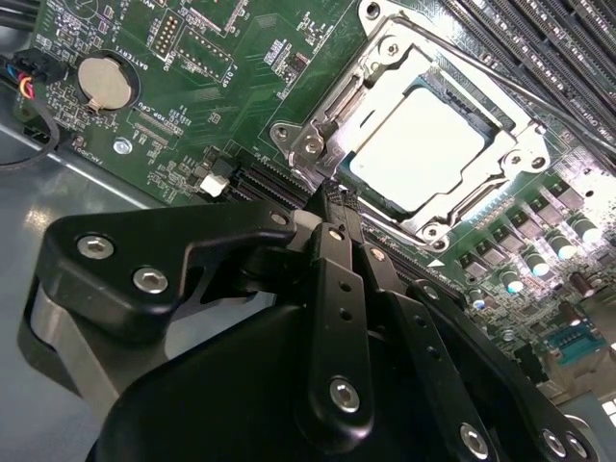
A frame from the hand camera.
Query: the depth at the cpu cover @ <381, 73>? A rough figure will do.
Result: 14 centimeters
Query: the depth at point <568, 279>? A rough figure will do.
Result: 20 centimeters
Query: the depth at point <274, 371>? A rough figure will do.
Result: 7 centimeters
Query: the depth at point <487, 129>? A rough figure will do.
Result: 15 centimeters
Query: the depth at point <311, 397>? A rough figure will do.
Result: 6 centimeters
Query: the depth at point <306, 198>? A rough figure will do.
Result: 17 centimeters
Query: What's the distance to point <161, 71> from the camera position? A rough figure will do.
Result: 15 centimeters
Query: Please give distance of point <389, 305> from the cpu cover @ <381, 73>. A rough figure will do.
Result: 9 centimeters
